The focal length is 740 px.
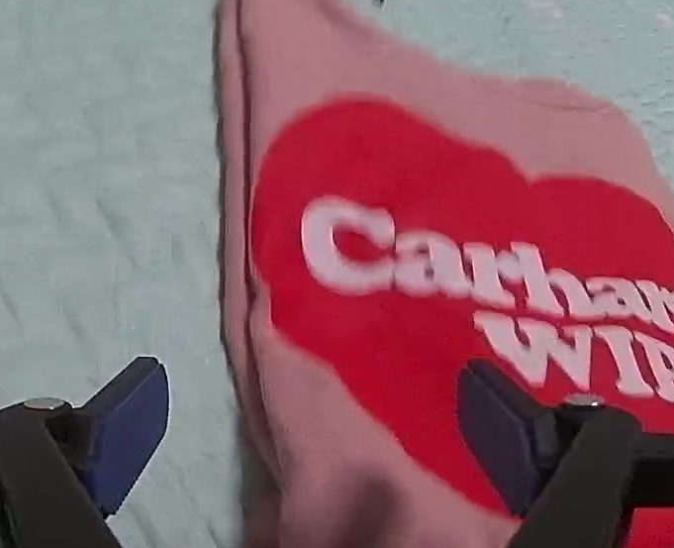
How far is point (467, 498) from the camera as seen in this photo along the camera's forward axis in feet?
0.65

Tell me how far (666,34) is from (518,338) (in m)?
0.70

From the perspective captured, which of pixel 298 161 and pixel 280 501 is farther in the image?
pixel 298 161

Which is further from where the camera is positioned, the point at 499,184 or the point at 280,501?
the point at 499,184

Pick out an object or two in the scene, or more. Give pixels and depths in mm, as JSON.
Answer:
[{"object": "large red heart logo", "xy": [454, 274], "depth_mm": 252}]

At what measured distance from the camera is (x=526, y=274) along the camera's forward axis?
0.889 feet

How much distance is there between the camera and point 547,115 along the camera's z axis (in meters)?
0.38

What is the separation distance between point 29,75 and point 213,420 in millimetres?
144

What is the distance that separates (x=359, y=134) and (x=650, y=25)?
0.64 metres

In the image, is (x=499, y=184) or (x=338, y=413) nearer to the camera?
(x=338, y=413)

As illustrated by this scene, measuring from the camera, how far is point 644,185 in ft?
1.26

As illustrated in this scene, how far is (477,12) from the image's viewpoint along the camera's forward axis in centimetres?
49.9

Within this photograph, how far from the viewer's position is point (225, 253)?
0.754ft

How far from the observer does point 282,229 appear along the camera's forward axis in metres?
0.24

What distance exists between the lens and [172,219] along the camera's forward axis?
9.18 inches

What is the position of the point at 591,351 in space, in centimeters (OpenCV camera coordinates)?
(9.1, 2.9, 25.2)

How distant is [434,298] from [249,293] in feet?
0.20

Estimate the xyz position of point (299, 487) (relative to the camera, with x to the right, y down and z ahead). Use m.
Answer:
(-0.009, 0.051, 0.173)
